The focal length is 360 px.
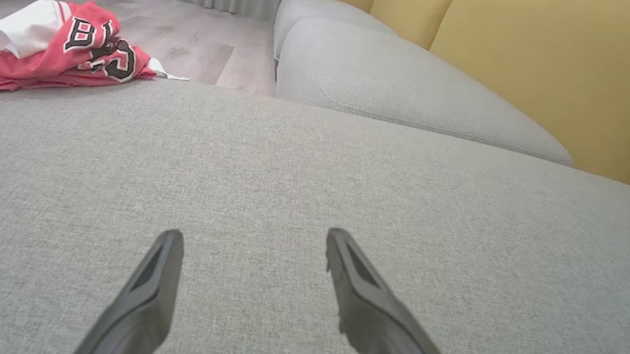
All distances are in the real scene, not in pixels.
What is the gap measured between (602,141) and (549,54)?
0.320 metres

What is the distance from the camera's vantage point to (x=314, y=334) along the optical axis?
0.182 m

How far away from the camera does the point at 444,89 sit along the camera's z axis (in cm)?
85.0

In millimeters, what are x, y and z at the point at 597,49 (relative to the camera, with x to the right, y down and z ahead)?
(607, -273, 889)

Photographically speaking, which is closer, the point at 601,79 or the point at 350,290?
the point at 350,290

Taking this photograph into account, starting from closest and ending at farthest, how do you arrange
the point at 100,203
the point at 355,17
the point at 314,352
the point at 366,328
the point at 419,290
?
the point at 366,328
the point at 314,352
the point at 100,203
the point at 419,290
the point at 355,17

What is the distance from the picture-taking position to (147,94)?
1.205ft

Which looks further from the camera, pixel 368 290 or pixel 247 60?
pixel 247 60

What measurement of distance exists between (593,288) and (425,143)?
0.703 feet

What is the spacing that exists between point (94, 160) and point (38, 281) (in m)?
0.109

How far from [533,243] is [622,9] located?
0.846 metres

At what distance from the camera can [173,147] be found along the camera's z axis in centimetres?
28.1

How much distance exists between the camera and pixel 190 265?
190 mm

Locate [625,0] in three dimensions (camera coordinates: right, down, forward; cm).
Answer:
(66.2, -37.7, 88.4)

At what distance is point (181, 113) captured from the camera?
34.2cm

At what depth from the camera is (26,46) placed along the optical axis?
11.70 inches

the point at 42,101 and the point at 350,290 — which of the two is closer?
the point at 350,290

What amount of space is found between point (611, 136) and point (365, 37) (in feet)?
2.362

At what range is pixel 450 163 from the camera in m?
0.404

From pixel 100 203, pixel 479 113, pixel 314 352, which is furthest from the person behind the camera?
pixel 479 113

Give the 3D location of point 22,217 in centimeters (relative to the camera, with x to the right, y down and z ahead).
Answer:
(-16.8, 2.2, 18.1)

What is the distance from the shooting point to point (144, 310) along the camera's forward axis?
0.227 ft

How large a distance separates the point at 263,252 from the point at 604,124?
871mm
